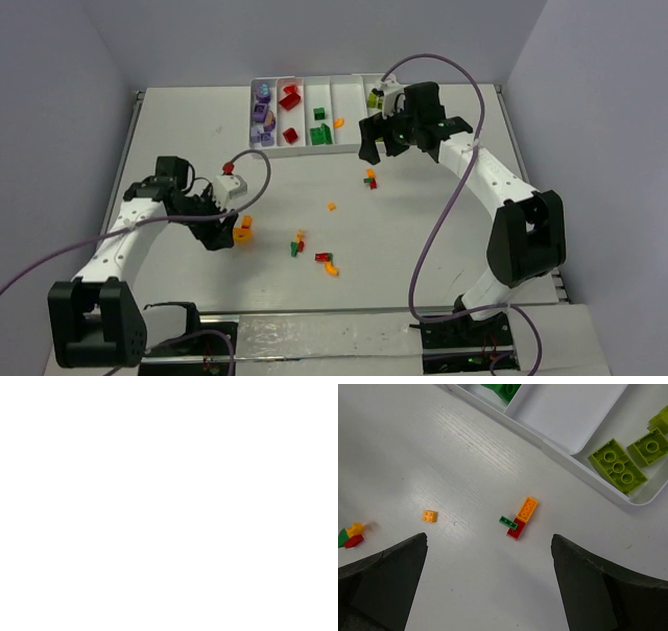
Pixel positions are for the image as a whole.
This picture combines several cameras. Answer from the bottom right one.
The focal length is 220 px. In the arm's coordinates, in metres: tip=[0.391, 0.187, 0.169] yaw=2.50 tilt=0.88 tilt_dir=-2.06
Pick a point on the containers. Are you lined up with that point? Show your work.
Containers: at (563, 414)
Going straight down, the gripper lands at: (512, 525)
Offset right in the picture ≈ 0.065 m
Offset up in the picture ≈ 0.146 m
Picture right, in the arm's axes = (cos(yaw), sin(yaw)) = (cos(2.50), sin(2.50)) = (-0.801, 0.598)
Picture up, in the arm's axes = (-sin(yaw), cos(yaw)) = (-0.598, -0.801)
Move = offset right × picture right + offset up × picture up = 0.065 × (-0.801, 0.598) + 0.146 × (-0.598, -0.801) = (-0.139, -0.078) m
Target = tip + move = (0.391, 0.187) + (-0.139, -0.078) = (0.252, 0.109) m
Distance to move = √((-0.139)² + (-0.078)²) = 0.159 m
Lined up (within 0.02 m)? 0.159 ≥ 0.02, so no
